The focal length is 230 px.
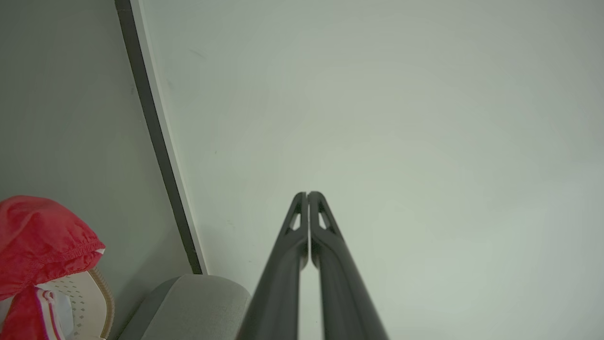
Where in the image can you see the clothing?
[34, 242]

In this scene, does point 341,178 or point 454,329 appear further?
point 454,329

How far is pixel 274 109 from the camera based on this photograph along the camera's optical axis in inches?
26.78

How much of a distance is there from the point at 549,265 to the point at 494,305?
0.940ft

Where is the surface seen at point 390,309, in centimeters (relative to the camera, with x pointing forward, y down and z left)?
(102.3, 63.5, -40.4)

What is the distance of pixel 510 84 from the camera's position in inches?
24.25

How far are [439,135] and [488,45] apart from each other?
25.1cm

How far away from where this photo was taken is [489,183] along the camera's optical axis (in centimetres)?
73.7

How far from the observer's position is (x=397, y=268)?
2.996ft

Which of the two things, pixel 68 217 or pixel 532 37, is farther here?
pixel 532 37

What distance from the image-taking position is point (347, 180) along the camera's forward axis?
764mm

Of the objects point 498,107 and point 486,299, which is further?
point 486,299

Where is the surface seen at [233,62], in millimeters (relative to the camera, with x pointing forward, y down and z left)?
(630, -286, 181)

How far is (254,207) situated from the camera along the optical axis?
820mm

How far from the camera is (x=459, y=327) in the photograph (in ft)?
3.48

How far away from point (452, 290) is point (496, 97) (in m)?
0.80

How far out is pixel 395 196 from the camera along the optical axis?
778 millimetres

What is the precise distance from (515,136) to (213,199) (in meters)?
0.97
